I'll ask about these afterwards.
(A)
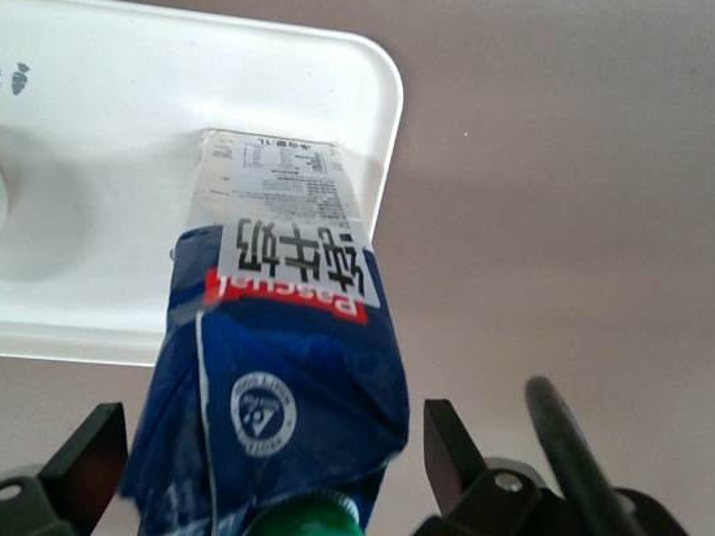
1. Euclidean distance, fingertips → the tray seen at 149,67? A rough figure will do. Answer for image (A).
~178 mm
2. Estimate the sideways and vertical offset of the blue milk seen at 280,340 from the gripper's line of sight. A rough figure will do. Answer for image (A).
4 mm right, 36 mm up
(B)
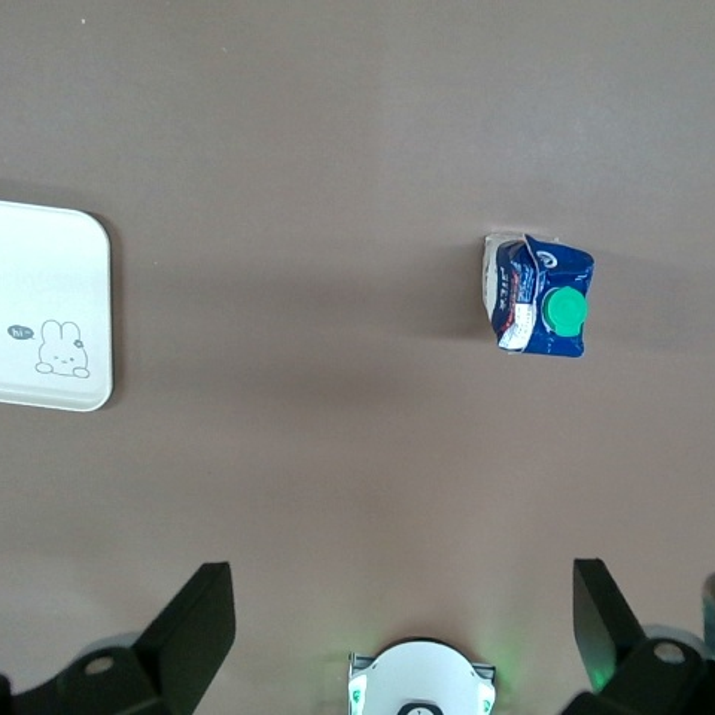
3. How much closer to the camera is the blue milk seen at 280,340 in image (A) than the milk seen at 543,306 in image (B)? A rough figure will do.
287 mm
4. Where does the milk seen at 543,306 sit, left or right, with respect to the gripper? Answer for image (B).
right
